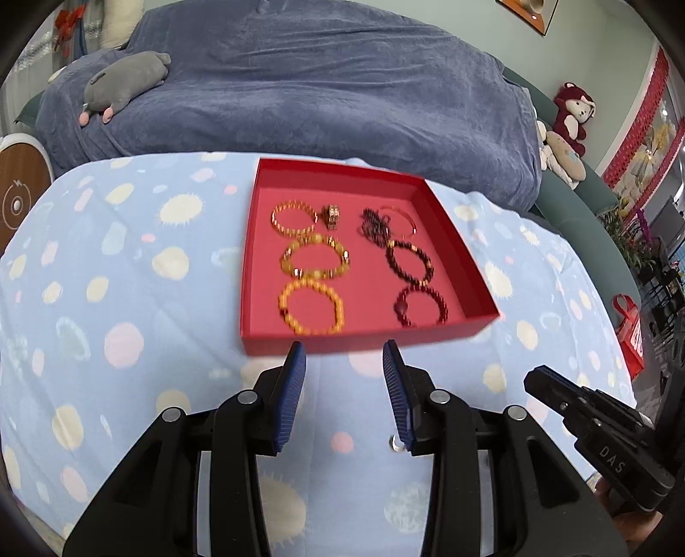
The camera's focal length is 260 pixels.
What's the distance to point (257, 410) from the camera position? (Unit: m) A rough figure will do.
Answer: 0.07
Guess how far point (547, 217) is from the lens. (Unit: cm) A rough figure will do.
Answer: 93
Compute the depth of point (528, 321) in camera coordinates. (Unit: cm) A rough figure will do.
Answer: 31
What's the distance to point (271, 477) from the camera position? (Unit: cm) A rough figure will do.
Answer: 15
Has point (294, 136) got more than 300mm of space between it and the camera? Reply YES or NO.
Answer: YES.
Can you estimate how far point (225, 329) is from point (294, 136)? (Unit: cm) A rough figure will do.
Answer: 70
